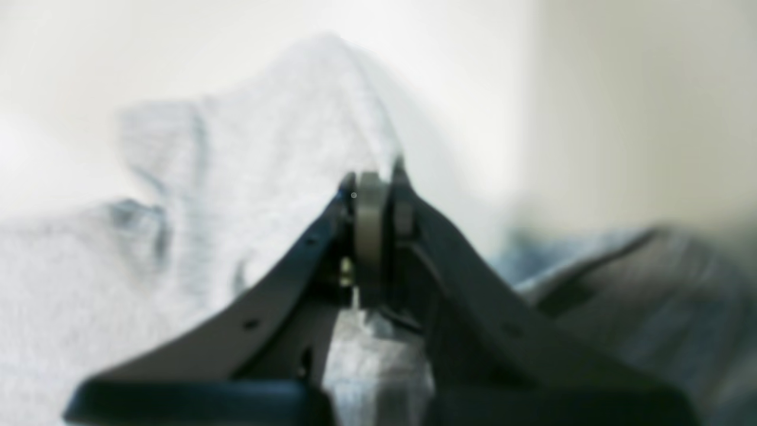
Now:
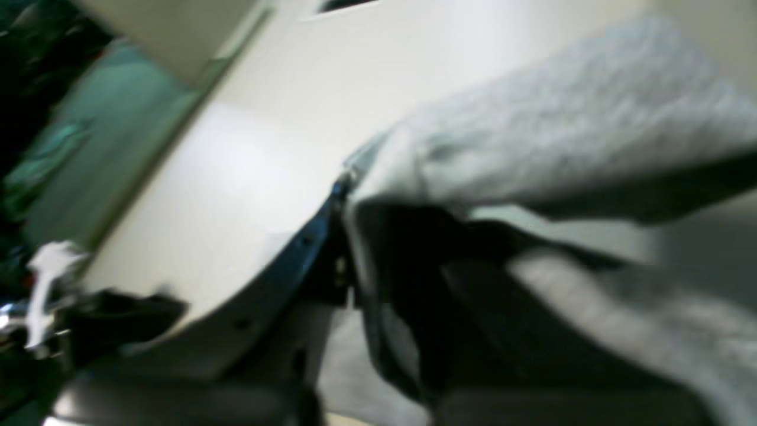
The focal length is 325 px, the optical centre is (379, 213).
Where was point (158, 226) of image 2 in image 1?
out of view
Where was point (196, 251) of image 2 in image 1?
out of view
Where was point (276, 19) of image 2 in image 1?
out of view
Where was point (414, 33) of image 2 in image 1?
out of view
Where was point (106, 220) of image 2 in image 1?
out of view
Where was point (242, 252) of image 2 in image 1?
out of view
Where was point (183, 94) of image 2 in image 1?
out of view
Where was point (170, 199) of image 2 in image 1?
out of view
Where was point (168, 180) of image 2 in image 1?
out of view
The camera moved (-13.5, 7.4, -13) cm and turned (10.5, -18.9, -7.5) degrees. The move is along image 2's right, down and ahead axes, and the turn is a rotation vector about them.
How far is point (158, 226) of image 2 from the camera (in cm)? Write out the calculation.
Match in image 1: out of view, so can't triangulate
Depth by eye: about 50.2 cm
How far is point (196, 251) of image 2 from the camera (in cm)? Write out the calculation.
Match in image 1: out of view, so can't triangulate
Depth by eye: about 43.4 cm
